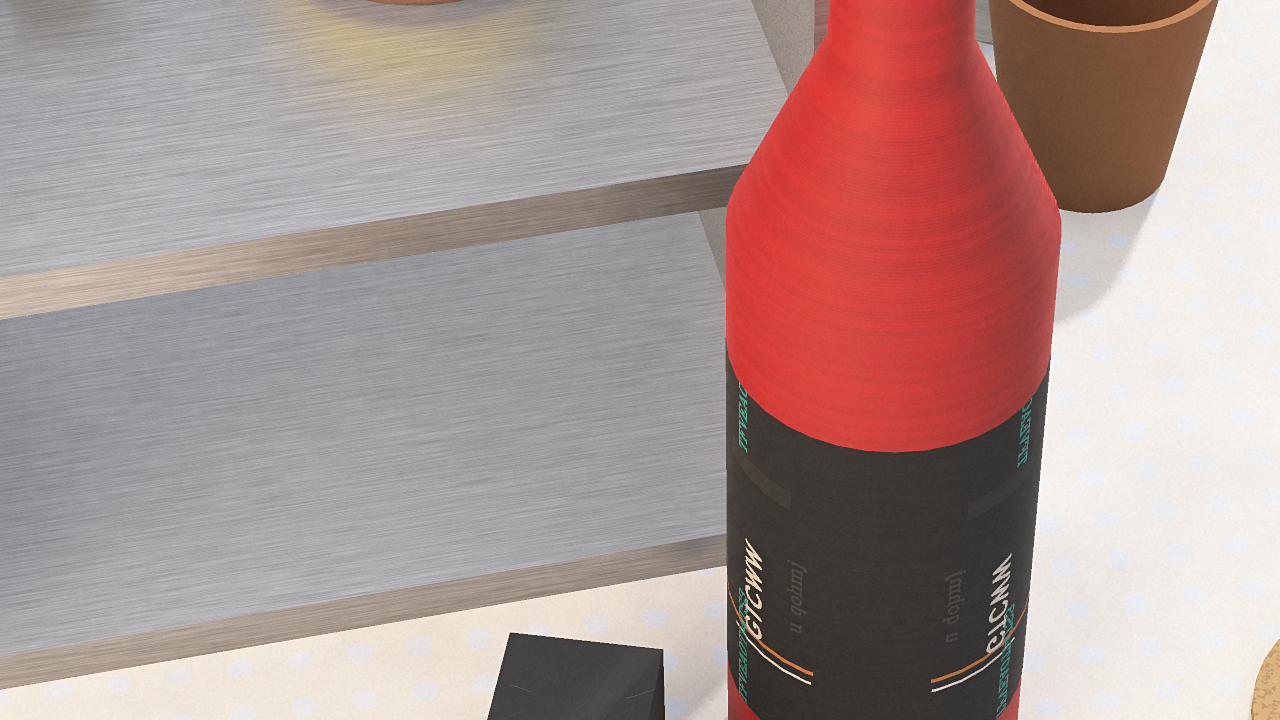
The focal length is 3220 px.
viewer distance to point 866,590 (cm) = 75.9
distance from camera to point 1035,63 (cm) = 97.2
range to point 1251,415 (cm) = 94.6
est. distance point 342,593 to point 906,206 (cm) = 25.7
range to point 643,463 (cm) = 91.9
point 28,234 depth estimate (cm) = 79.4
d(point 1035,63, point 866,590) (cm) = 26.5
